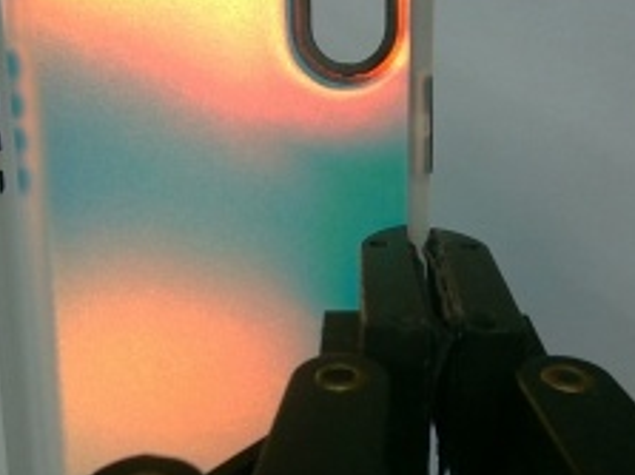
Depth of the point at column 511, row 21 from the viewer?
23.6 cm.
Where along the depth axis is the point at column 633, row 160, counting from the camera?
20.7 cm.
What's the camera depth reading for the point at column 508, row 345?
7.2 cm.
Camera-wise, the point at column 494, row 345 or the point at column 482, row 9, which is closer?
The point at column 494, row 345.
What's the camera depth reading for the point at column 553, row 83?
22.3 cm.
